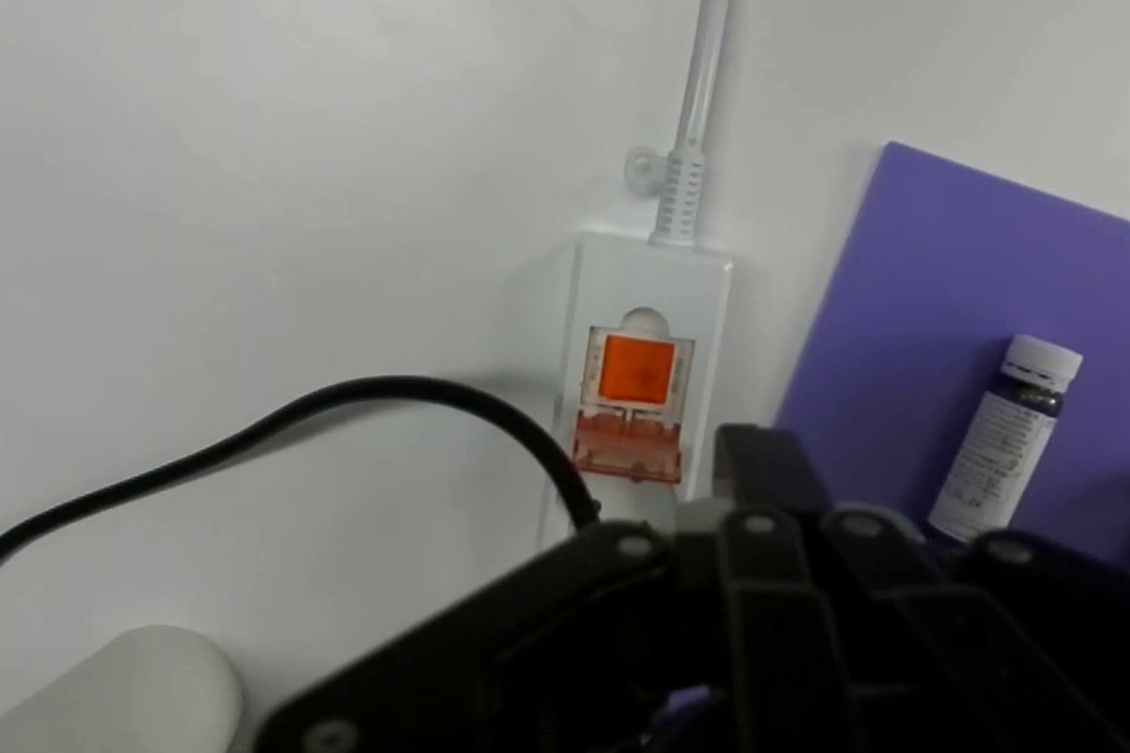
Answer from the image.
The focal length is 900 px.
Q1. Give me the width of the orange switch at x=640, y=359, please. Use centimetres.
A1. I'd say 2.2 centimetres.

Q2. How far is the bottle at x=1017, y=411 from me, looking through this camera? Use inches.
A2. Roughly 11.8 inches from the viewpoint.

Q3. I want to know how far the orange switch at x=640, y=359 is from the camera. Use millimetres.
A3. Looks like 282 millimetres.

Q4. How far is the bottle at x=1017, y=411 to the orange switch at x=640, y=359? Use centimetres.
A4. I get 12.8 centimetres.

